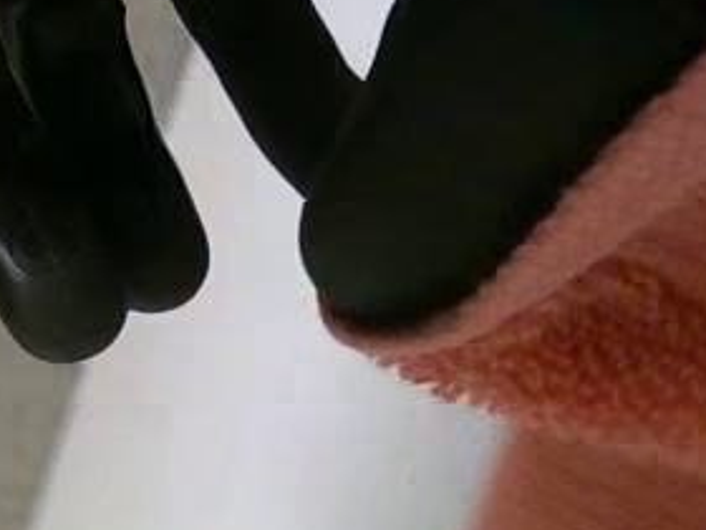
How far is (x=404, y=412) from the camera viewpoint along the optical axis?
0.27 meters

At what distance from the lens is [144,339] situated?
0.48 m

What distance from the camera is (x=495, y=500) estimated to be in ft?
0.74

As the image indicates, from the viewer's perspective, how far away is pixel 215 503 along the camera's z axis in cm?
34.6
